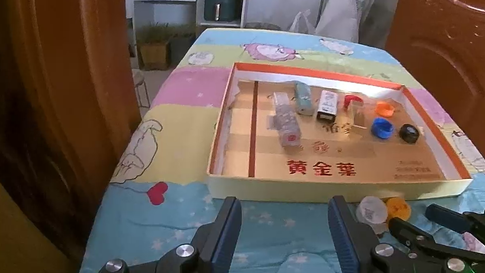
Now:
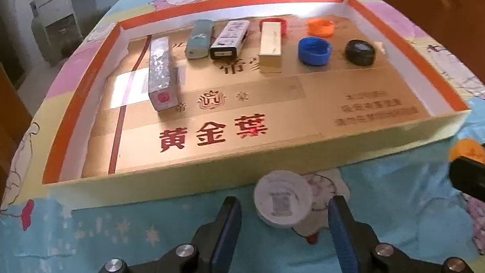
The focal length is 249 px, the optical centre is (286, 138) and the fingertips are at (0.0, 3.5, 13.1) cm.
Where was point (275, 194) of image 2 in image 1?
[364, 208]
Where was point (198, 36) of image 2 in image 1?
[305, 98]
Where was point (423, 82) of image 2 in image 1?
[445, 158]
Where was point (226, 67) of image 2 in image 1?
[326, 127]
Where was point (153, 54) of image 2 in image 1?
[278, 104]
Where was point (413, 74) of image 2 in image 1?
[439, 152]
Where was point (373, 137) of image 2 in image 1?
[414, 187]
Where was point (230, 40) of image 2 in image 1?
[330, 109]
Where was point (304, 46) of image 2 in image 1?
[376, 123]
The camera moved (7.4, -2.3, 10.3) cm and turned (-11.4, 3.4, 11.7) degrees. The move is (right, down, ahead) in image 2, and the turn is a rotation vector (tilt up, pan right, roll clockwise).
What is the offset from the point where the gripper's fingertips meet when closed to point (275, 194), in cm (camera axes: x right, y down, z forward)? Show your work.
Same point in image 1: (364, 208)
Lens distortion: too large to triangulate
Estimated depth ~ 13.0 cm
Right of the camera = (x - centre x) * depth / focal length = (275 - 286) * 13.0 / 249 = -0.6 cm
Down from the camera = (y - centre y) * depth / focal length = (194 - 138) * 13.0 / 249 = 2.9 cm
Offset = (right, down, depth) - fingertips = (-0.6, 2.9, 13.0) - (0.0, 3.5, 13.1) = (-0.6, -0.6, -0.1) cm
Between the fingers? yes
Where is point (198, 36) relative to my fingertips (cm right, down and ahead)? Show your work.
Same point in image 1: (305, 98)
Lens distortion: too large to triangulate
Estimated depth ~ 21.8 cm
Right of the camera ~ -8.7 cm
Down from the camera ~ -10.0 cm
Offset = (right, down, depth) - fingertips = (-8.7, -10.0, 21.8) - (0.0, 3.5, 13.1) = (-8.7, -13.5, 8.7) cm
Between the fingers? no
